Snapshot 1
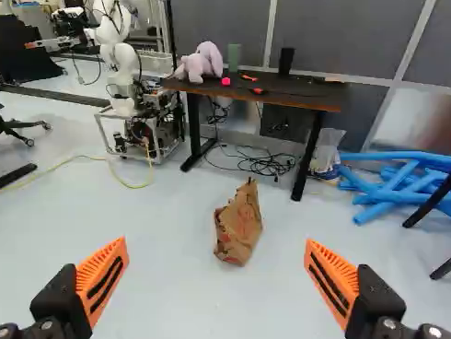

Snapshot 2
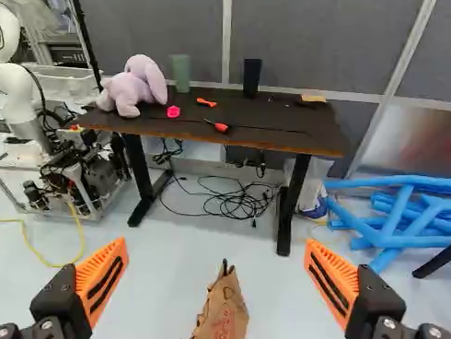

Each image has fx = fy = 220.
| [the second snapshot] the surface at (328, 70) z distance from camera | 1.19 m. |
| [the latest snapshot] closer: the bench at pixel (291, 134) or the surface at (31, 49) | The bench at pixel (291, 134). |
